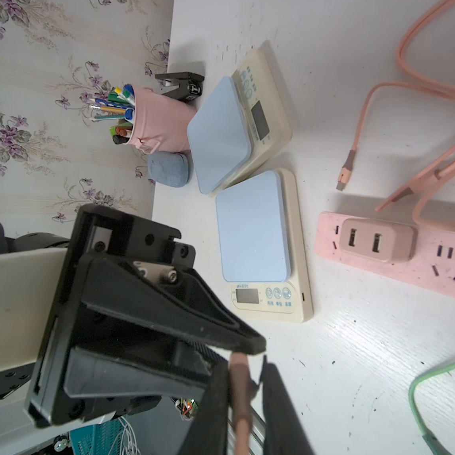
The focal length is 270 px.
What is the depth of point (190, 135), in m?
0.449
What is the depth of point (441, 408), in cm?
22.2
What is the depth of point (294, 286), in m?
0.309
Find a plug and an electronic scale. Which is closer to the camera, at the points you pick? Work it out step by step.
Plug: at (376, 240), depth ≈ 19.8 cm
Electronic scale: at (257, 207), depth ≈ 33.3 cm
Comparison: 19.8 < 33.3
Closer to the camera: plug
